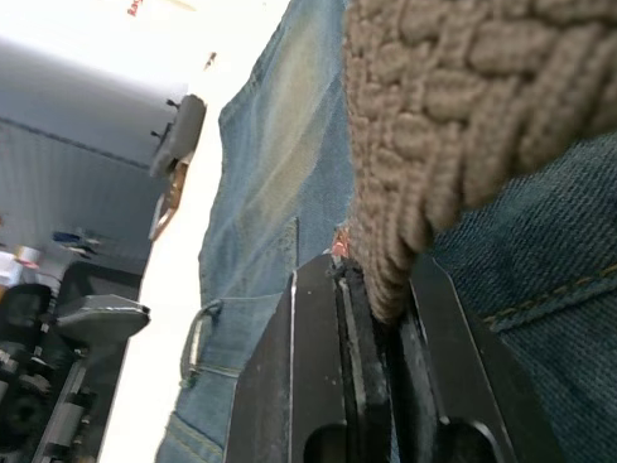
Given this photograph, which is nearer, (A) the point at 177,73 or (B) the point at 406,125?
(B) the point at 406,125

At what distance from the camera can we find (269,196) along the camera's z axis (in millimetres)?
340

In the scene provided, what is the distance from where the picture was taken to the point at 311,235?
0.26 metres

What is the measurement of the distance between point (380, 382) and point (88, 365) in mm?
226

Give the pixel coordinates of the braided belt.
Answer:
[495,70]

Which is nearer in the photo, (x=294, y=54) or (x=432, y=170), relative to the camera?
(x=432, y=170)

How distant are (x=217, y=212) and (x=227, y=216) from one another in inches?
1.83

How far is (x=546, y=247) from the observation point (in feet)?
0.35

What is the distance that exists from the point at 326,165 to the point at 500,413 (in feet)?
0.71

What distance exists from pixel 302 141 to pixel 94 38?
2.284ft

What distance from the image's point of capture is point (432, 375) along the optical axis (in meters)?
0.06

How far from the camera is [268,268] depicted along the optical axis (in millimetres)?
306

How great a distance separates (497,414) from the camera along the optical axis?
0.186 feet

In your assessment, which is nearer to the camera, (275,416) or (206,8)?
(275,416)

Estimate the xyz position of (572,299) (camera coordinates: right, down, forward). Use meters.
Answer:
(0.055, 0.014, 0.099)

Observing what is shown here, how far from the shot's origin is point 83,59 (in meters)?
0.88

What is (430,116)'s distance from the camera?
6.1 cm

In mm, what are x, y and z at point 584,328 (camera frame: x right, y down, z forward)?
(56, 20, 96)
